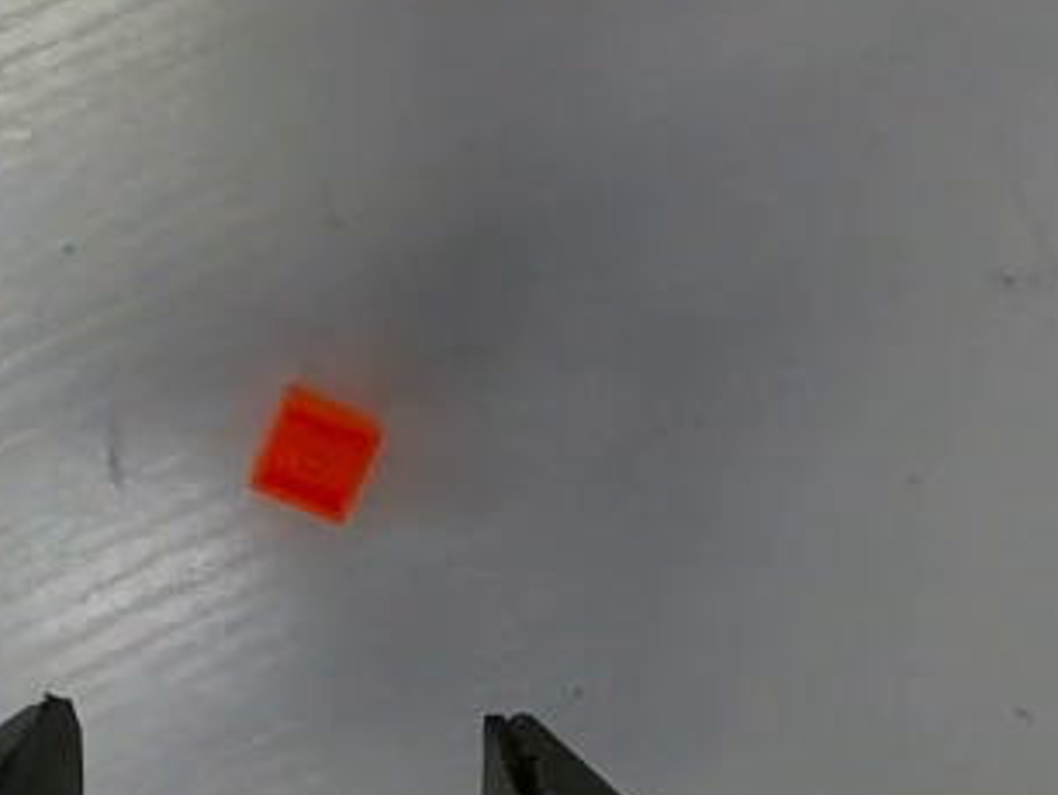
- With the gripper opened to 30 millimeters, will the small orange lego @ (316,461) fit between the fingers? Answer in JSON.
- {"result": true}
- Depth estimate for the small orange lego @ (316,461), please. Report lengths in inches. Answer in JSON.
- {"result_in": 8.3}
